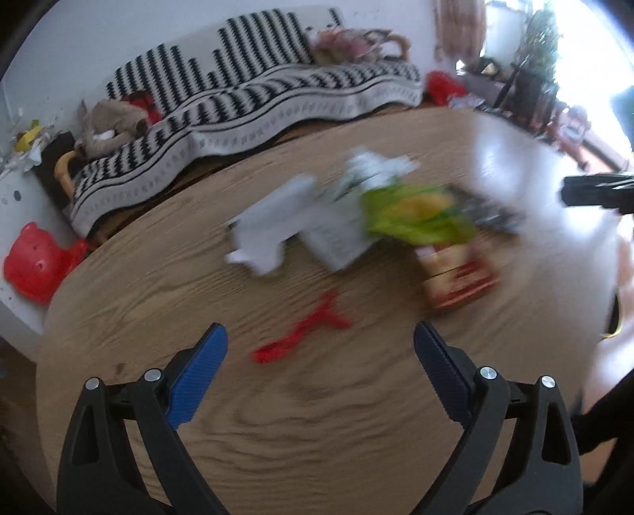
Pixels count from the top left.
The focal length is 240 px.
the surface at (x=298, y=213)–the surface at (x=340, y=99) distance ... 80.0 cm.
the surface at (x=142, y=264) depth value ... 27.1 cm.
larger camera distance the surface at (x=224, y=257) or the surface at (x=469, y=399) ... The surface at (x=224, y=257).
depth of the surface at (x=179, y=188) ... 75.4 cm.
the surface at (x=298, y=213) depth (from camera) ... 24.5 cm.
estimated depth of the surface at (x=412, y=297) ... 19.1 cm.
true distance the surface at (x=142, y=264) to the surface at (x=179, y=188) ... 60.6 cm.
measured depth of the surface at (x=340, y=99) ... 79.9 cm.
